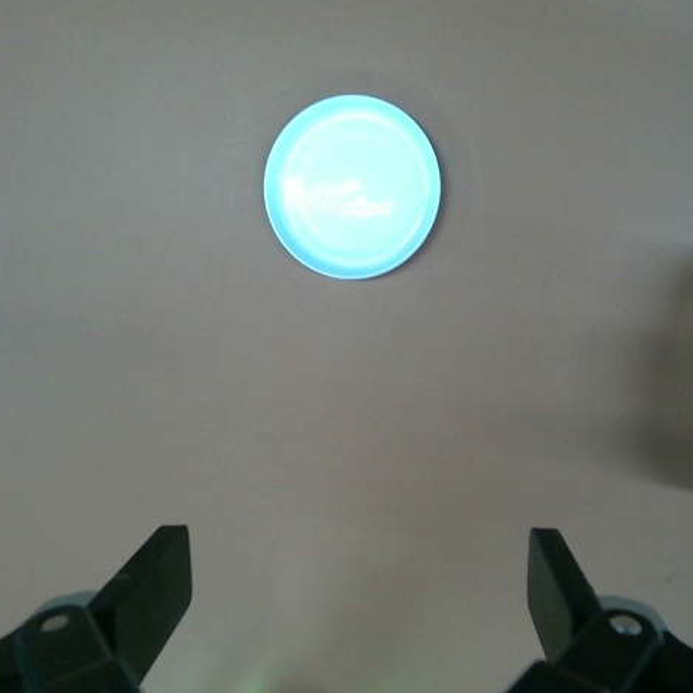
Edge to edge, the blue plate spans 184 millimetres.
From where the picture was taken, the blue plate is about 604 millimetres away.
